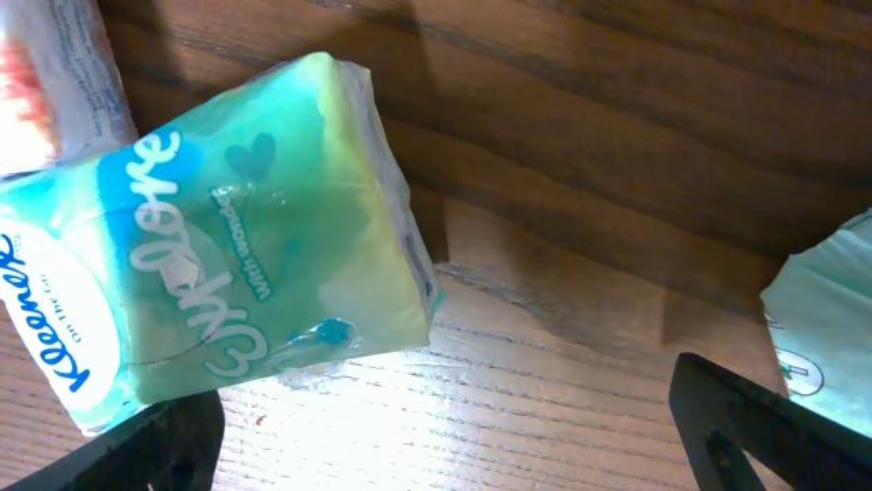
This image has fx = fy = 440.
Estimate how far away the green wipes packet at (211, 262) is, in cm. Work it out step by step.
Real size ~ 4.3 cm
Opposite edges: (164, 126), (251, 378)
Apparent size = sqrt((251 - 164)**2 + (378 - 126)**2) = 267 px
Depth = focal length * real size / apparent size = 440 * 4.3 / 267 = 7.1 cm
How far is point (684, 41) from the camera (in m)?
0.088
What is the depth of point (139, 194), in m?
0.065
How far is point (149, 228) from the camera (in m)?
0.066
